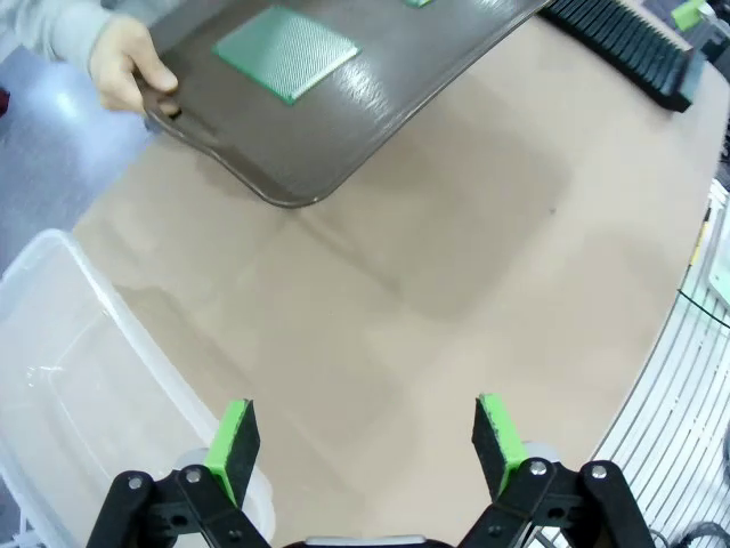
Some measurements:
Input: Guess how far pixel <43, 280> is from the lens. (Unit: centimetres) Answer in a sentence.
Output: It's about 31.6 centimetres away.
Input: Is distance camera to pixel <568, 67> smaller than 94 centimetres?
Output: yes
Input: Range to pixel <347, 386> (centimetres)? Answer in a sentence.
Output: It's about 36.0 centimetres away.
Input: Which of these is closer to the viewer: pixel <478, 160> or pixel <318, 436>? Answer in a sentence.
Output: The closer one is pixel <318, 436>.
Input: Pixel <243, 300> is less than 20 centimetres from camera, true?
Output: no
Input: What distance separates pixel <69, 510> from the camera (centimetres)? Answer in a sentence.
Output: I'd estimate 31.1 centimetres.
